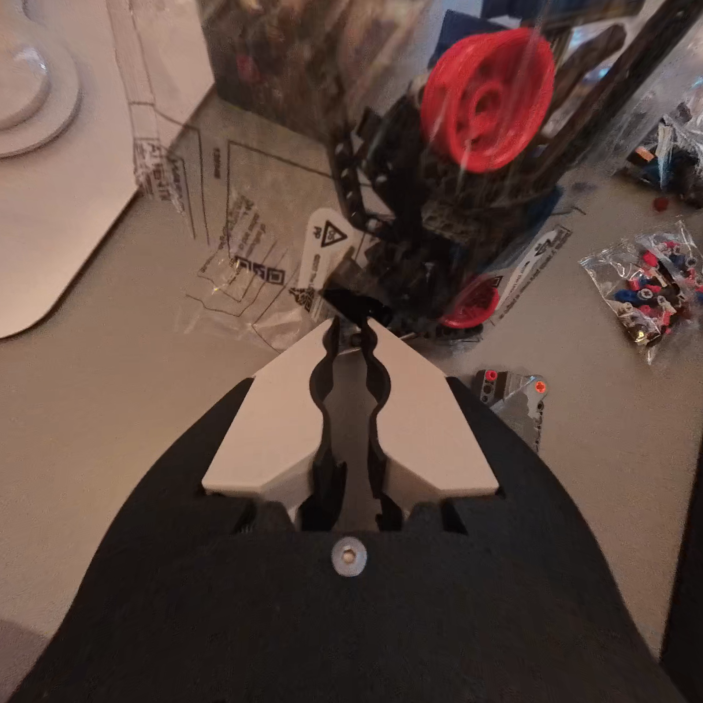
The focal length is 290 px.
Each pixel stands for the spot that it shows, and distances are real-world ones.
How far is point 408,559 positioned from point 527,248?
0.361ft

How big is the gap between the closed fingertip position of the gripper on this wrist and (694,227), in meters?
0.294

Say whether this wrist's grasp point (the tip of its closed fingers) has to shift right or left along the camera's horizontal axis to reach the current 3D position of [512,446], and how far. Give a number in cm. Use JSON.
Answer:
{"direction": "right", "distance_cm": 3.9}

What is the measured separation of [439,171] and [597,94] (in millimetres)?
40

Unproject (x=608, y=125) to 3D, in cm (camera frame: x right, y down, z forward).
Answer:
(6.9, -6.1, 7.9)

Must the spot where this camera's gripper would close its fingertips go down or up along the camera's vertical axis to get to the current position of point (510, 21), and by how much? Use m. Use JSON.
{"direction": "up", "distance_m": 0.060}

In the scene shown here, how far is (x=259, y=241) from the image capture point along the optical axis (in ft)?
0.377

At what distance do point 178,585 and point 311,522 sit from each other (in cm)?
11.3

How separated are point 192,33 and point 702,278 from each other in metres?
0.337

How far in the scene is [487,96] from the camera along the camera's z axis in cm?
7.6

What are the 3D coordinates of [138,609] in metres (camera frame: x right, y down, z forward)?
(-0.031, 0.038, 0.043)

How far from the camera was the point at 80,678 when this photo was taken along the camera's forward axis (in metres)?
0.038

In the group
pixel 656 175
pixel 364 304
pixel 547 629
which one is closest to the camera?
pixel 547 629

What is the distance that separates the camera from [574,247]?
20.8 centimetres

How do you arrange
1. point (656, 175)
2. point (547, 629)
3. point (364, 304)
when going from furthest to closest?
point (656, 175)
point (364, 304)
point (547, 629)

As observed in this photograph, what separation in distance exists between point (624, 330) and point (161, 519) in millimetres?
274

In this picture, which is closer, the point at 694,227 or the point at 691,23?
the point at 691,23

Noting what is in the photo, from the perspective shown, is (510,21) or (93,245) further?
(93,245)

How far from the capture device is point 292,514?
0.146 m

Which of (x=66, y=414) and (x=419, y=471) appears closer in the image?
(x=419, y=471)

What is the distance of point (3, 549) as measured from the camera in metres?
0.124

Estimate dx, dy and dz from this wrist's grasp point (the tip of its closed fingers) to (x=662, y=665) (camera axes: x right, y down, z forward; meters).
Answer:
(0.177, 0.194, 0.016)

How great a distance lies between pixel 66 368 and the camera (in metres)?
0.139

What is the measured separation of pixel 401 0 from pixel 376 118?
0.84 inches

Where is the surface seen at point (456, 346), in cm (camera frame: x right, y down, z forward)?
(6.4, -0.3, 17.9)

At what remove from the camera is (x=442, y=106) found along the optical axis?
0.255 feet

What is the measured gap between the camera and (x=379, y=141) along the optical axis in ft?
0.279
